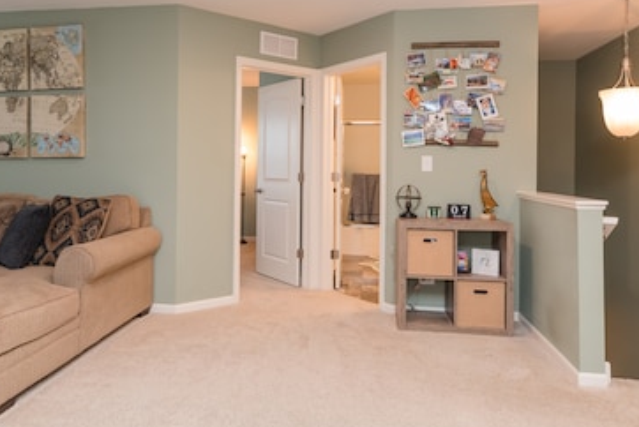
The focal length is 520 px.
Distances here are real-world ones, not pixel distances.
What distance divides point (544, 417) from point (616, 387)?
638mm

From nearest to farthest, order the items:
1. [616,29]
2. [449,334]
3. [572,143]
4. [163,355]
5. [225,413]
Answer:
[225,413] < [163,355] < [449,334] < [616,29] < [572,143]

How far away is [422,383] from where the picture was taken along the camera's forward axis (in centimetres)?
276

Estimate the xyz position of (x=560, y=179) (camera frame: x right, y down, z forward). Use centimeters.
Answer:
(262, -40, 586)

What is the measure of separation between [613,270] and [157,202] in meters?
4.13

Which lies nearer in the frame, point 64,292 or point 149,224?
point 64,292

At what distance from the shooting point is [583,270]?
2878 mm

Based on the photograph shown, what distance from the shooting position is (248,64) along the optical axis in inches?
164

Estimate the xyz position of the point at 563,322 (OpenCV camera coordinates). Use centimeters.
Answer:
(138, 60, 312)

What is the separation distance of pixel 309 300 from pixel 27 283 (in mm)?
2254

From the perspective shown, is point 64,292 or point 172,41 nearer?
point 64,292

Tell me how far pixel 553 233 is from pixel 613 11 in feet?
6.48

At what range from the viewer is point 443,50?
386cm

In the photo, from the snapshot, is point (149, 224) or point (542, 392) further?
point (149, 224)

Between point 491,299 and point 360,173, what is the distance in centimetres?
335

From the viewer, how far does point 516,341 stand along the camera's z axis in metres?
3.52

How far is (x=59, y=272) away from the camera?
9.15 feet

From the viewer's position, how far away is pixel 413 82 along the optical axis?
390 centimetres

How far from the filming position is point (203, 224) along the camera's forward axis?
4.03 metres

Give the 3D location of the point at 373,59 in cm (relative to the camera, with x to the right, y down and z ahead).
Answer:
(42, -123, 407)

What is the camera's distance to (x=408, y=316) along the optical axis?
155 inches

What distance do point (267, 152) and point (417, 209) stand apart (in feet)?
5.74

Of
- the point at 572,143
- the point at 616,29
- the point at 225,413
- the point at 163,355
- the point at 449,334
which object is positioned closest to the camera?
the point at 225,413
